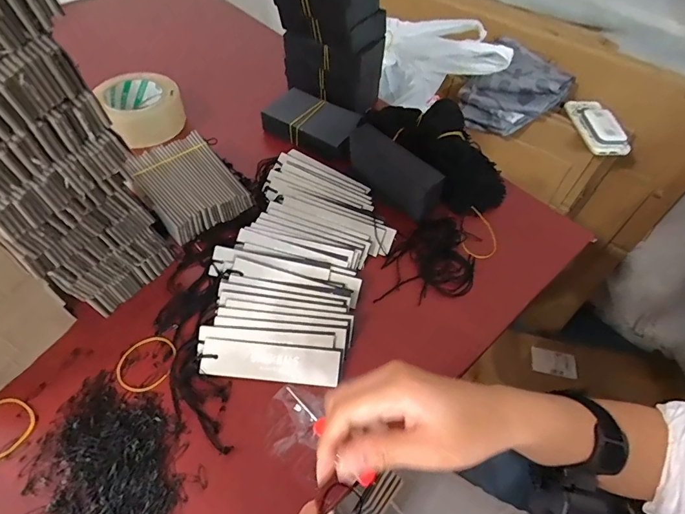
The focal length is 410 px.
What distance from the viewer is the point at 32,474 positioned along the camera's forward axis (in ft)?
1.049

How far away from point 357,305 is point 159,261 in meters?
0.213

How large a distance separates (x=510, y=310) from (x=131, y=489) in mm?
375

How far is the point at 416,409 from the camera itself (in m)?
0.242

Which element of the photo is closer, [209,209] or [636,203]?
[209,209]

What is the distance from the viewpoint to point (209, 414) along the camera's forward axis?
0.354 m

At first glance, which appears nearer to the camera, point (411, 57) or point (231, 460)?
point (231, 460)

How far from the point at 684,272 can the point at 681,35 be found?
1.766 feet

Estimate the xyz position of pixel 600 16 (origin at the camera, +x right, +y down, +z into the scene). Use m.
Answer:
(0.599, -0.557, 0.967)

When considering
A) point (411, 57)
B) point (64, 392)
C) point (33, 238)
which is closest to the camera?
point (33, 238)

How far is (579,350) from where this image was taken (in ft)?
3.908

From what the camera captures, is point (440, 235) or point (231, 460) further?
point (440, 235)

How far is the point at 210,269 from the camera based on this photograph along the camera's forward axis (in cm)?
43.4

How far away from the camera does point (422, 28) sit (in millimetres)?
695

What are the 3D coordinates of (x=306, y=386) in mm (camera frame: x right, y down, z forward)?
(-33, 119, 373)

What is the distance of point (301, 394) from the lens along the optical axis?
1.210 ft

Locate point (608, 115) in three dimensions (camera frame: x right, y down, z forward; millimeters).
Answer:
(516, -274, 805)

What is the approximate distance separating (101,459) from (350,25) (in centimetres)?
52.5

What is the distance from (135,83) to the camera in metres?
0.590

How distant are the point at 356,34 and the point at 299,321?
0.369m

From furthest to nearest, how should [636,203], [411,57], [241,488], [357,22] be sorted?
[636,203]
[411,57]
[357,22]
[241,488]

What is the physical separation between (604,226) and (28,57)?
3.542ft

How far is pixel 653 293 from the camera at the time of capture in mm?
1046
